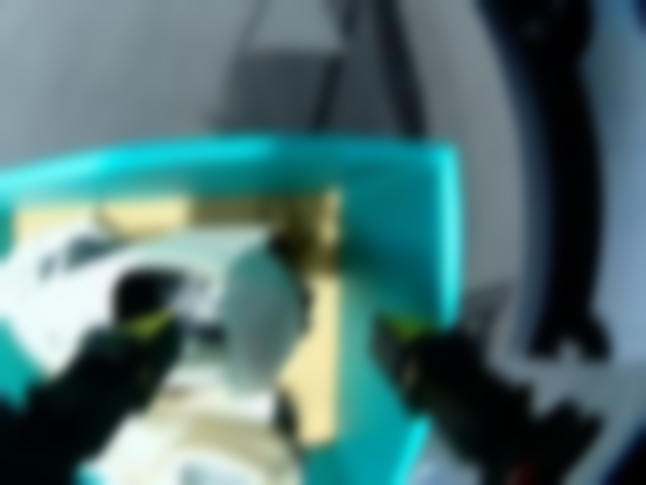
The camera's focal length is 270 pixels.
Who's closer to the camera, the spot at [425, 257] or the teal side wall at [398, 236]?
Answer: Closer: the spot at [425, 257]
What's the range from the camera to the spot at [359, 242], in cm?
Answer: Maybe 17.8 cm.
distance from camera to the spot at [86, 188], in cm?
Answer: It's roughly 8.5 cm from the lens.
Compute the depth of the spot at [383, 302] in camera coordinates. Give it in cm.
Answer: Somewhere near 14.6 cm.
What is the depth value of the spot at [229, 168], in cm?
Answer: That's 8.3 cm.
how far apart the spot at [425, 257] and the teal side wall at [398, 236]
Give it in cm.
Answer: That's roughly 2.3 cm.
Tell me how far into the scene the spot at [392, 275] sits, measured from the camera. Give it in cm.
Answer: I'd estimate 13.4 cm.
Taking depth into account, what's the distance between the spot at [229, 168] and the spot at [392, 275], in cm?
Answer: That's roughly 9.4 cm.
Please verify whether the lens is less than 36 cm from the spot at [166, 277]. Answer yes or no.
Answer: yes
